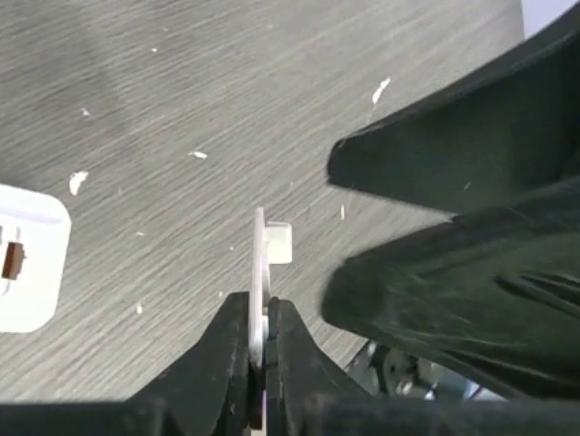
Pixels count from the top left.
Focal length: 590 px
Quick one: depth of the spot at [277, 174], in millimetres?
323 millimetres

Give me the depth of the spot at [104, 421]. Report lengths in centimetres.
3.3 centimetres

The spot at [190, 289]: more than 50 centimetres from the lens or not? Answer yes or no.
no

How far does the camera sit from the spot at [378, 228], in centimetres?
40.9 centimetres

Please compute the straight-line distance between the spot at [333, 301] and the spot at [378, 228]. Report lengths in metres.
0.295 metres

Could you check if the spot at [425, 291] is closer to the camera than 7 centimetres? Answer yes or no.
no

